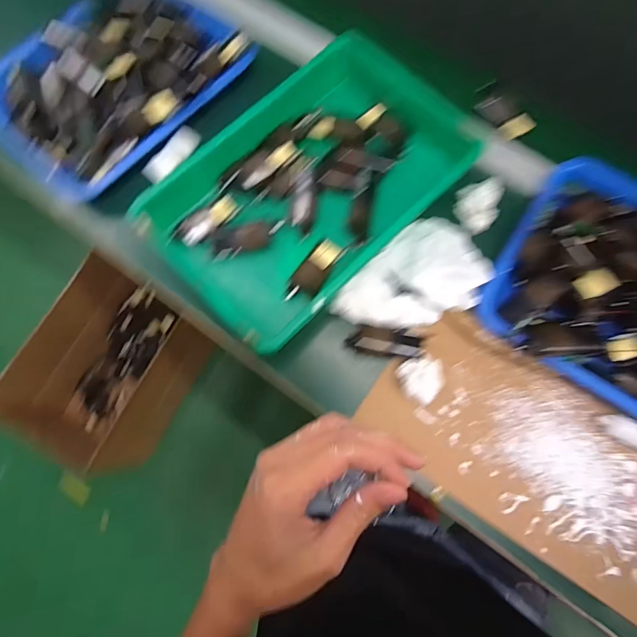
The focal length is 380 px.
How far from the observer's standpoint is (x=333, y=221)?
488 millimetres

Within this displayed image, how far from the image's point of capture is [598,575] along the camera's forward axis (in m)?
0.393

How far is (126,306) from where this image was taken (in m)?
1.189

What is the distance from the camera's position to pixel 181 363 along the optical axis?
111.7 cm

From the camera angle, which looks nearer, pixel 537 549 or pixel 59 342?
pixel 537 549

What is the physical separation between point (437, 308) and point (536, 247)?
14.7cm

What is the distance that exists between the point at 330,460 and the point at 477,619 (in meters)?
0.351

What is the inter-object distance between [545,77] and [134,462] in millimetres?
1539

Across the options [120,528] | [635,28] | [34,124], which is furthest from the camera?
[120,528]

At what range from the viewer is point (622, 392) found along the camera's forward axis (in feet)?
1.362

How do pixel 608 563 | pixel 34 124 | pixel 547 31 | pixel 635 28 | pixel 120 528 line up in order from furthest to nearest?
pixel 120 528 → pixel 547 31 → pixel 635 28 → pixel 34 124 → pixel 608 563

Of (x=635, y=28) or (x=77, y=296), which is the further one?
(x=77, y=296)

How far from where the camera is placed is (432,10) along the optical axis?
1200 millimetres

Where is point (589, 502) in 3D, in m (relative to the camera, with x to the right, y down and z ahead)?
(0.293, 0.199, 0.412)

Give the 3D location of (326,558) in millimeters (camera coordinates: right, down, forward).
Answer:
(5, 134, 212)

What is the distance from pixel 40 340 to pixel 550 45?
152.2 cm

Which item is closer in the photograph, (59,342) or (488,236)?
(488,236)

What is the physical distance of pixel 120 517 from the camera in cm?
112.0

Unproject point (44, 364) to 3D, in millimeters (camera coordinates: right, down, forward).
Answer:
(-726, 122, 1007)

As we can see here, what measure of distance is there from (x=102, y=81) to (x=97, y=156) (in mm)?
112

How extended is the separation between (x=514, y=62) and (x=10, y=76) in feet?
3.901

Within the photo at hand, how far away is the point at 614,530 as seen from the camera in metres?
0.405

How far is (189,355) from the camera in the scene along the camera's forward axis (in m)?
1.145
